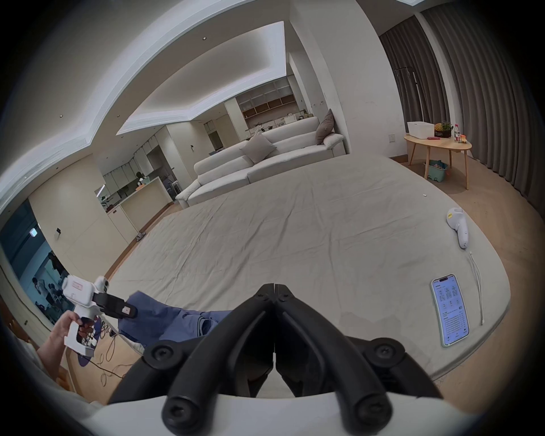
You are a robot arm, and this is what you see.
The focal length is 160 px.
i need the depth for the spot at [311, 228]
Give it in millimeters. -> 508mm
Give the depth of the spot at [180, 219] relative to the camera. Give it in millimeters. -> 1134mm
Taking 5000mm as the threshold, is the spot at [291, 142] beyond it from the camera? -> No
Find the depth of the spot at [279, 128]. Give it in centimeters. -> 230.5cm
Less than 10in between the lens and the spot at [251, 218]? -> No
